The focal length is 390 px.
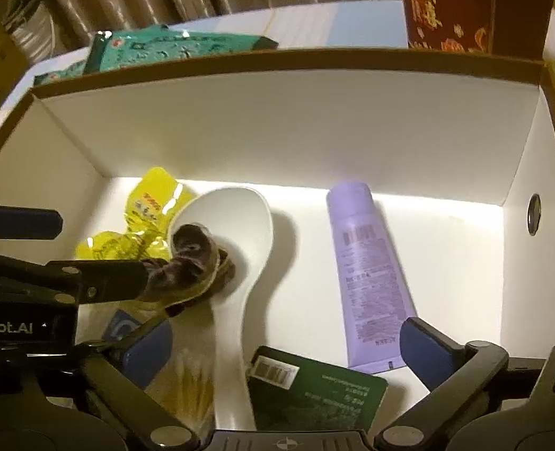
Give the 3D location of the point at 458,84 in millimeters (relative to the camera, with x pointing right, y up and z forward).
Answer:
(83, 65, 160)

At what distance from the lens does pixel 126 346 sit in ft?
0.32

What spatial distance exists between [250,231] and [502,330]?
161 millimetres

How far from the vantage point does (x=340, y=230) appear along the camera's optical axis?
22.6 centimetres

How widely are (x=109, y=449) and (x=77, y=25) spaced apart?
169.0 centimetres

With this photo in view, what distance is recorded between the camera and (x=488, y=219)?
8.92 inches

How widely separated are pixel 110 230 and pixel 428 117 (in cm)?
25.1

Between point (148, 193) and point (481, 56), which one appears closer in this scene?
point (481, 56)

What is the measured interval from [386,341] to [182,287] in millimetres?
114

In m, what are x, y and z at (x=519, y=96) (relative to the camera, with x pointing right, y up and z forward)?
(0.112, 0.060, 0.152)

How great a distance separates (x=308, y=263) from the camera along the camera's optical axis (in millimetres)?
247

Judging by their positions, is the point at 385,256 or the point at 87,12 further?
the point at 87,12

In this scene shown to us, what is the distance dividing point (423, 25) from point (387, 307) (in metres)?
0.22

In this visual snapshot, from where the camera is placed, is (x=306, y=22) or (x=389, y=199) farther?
(x=306, y=22)

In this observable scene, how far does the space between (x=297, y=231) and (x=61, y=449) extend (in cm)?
21.8

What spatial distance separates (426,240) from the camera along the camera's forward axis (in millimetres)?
232

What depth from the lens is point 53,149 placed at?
0.927 ft

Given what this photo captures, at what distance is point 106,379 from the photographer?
0.07m

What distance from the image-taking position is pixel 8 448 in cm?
4.5

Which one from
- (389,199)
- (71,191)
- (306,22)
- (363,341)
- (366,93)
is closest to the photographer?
(366,93)

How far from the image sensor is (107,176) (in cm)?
33.7

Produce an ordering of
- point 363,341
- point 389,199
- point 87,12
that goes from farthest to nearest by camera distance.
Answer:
point 87,12 > point 389,199 > point 363,341

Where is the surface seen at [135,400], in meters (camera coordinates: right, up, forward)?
(-0.027, -0.033, 0.067)
